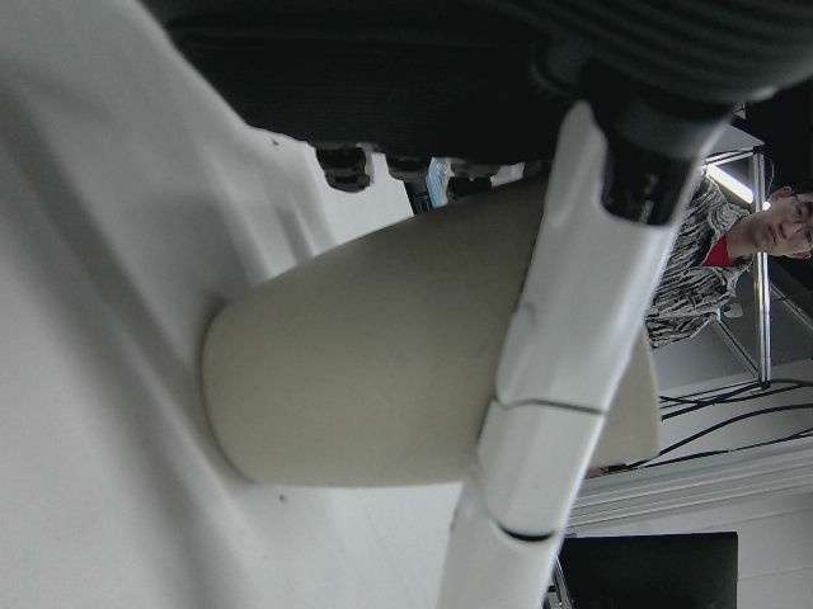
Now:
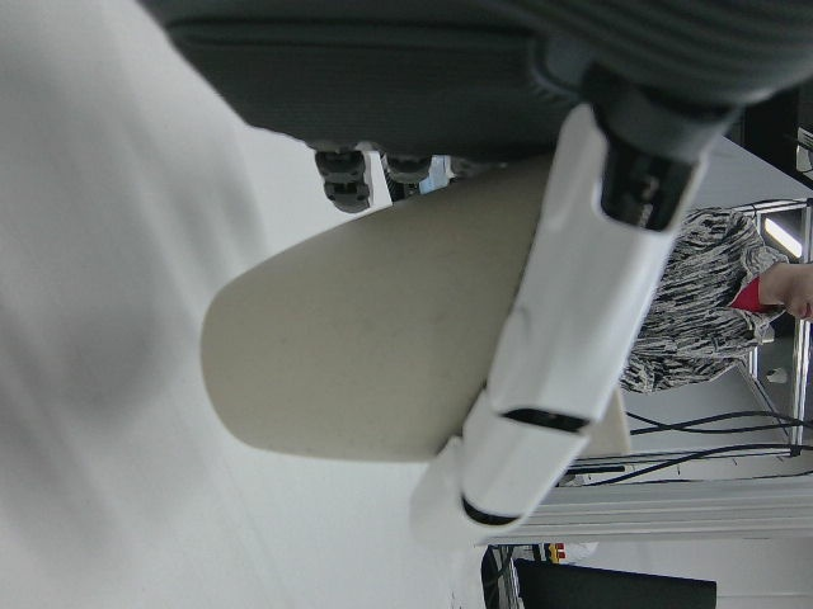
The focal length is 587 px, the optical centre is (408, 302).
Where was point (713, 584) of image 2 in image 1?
[734, 534]
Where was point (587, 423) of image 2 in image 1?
on the gripper
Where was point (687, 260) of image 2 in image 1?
hidden
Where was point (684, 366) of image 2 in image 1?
[665, 326]
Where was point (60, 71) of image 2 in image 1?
[258, 251]
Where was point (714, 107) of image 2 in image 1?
on the gripper
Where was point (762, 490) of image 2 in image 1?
[786, 452]
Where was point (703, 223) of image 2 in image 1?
hidden
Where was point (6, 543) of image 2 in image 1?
out of view
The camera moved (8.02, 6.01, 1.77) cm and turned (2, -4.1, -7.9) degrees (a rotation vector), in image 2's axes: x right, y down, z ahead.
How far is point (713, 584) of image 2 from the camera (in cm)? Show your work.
Match in image 1: (734, 534)
Lens distortion: small
With the camera's turn undone = (734, 534) rotated by (-2, 4.1, 7.9) degrees = (758, 617)
Shift in x = 758 - 713 = 45 px
Pixels from centre = 758 - 408 = 350 px
Depth = (focal length × move right - pixels from centre × move ahead) / shift = (587 × 8.02 - 350 × 1.77) / 45 = (4707.74 - 619.5) / 45 = 4088.24 / 45 = 90.8 cm
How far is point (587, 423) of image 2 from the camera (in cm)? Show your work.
Match in image 1: it moves with the camera, so can't triangulate
Estimated depth ≈ 9.1 cm
